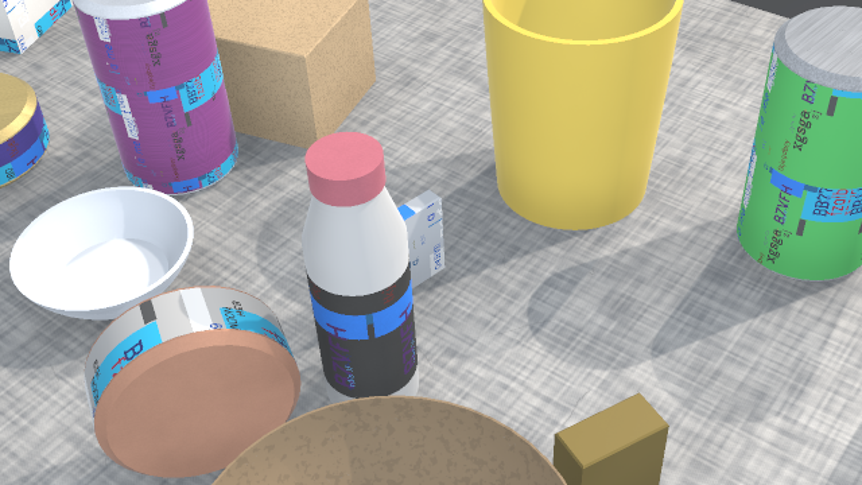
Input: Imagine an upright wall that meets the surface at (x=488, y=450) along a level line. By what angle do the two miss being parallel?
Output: 23 degrees
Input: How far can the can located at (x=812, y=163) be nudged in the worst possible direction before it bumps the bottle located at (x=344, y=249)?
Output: 181 millimetres
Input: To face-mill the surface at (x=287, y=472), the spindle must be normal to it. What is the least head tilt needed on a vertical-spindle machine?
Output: 62 degrees
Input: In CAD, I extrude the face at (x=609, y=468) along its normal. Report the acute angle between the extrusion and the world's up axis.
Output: 90 degrees
